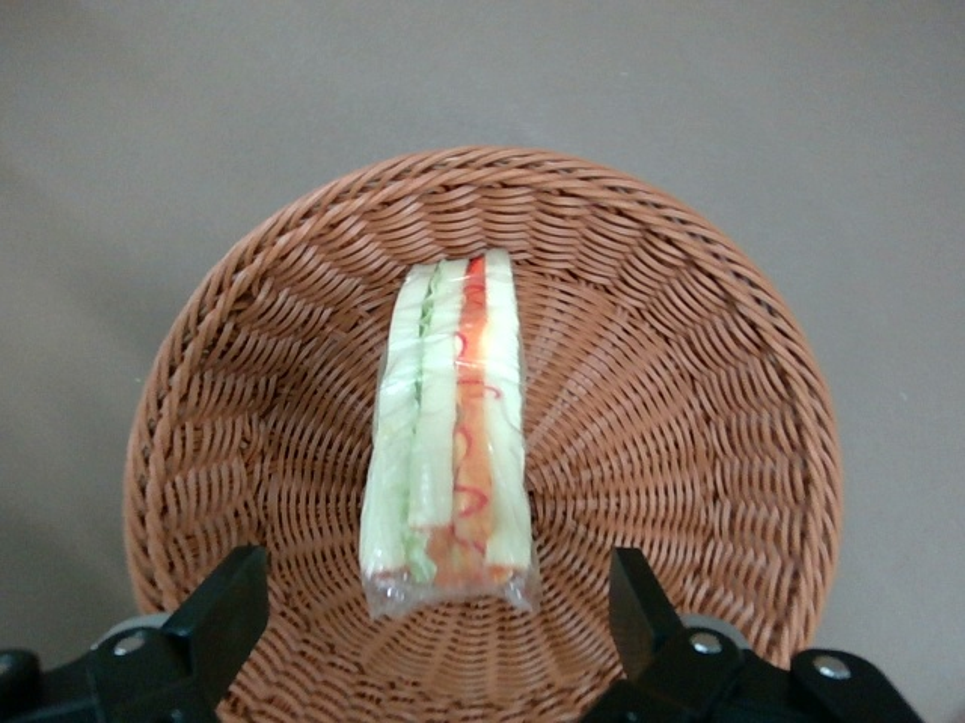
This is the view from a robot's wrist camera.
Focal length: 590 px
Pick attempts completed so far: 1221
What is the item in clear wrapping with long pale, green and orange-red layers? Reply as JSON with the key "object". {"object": "sandwich"}
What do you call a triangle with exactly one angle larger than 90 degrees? An obtuse triangle
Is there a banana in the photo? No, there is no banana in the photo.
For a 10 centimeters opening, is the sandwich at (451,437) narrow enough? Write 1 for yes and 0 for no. 1
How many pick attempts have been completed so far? 1221 pick attempts have been completed so far.
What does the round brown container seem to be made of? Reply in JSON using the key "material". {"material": "woven wicker"}
